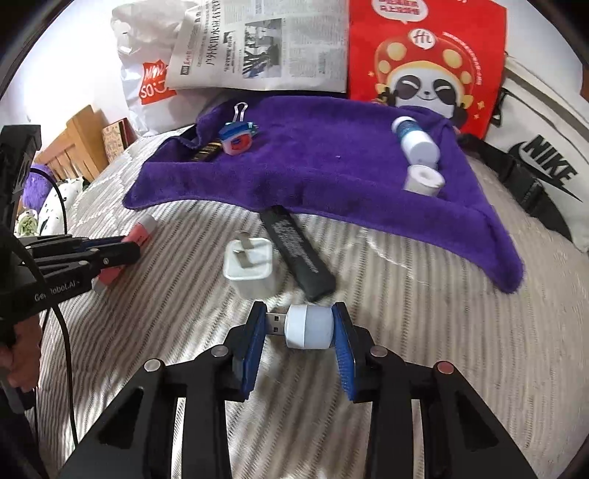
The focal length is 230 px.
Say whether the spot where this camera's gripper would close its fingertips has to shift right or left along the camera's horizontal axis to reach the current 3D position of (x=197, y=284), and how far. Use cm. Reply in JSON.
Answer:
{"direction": "left", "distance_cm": 7.2}

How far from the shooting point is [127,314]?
13.2 centimetres

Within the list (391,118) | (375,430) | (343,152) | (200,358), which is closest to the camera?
(375,430)

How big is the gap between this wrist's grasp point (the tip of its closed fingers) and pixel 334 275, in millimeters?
34

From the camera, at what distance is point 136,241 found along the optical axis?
6.52 inches

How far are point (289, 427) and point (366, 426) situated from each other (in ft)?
0.13

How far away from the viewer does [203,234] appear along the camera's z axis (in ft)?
0.57

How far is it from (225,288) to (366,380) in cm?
10.8

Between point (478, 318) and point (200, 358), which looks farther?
point (478, 318)

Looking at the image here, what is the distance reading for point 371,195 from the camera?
0.466 feet

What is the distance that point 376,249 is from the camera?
0.15 m

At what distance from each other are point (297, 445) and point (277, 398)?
29mm

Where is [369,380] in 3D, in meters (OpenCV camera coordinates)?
(0.024, 0.045, 0.066)

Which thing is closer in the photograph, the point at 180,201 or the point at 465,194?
the point at 465,194

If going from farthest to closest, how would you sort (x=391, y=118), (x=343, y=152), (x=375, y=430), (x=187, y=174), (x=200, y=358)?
1. (x=391, y=118)
2. (x=343, y=152)
3. (x=187, y=174)
4. (x=200, y=358)
5. (x=375, y=430)

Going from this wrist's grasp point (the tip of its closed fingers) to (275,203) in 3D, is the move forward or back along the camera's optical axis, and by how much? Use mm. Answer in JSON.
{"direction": "forward", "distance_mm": 44}

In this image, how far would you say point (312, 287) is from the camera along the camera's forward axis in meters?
0.13

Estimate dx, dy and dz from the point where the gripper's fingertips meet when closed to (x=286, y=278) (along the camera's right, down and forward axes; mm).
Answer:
(-9, -18, 17)

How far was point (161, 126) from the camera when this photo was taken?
1.095ft

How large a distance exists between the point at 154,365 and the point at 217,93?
431 mm

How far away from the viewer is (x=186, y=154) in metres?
0.24

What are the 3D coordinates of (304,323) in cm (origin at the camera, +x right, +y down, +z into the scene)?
(0.3, 3.4, 10.3)

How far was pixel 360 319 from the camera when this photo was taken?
0.13m

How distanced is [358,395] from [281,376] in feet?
0.19

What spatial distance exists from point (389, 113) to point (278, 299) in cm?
28.3

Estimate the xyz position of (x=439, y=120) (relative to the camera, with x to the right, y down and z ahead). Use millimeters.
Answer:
(190, -174, 224)
